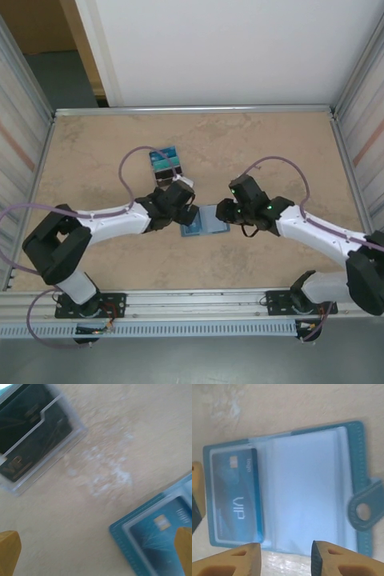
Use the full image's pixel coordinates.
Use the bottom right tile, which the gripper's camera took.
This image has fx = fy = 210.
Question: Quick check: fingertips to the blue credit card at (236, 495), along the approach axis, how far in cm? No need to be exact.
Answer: 10

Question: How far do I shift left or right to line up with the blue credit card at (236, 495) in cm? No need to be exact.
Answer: left by 5

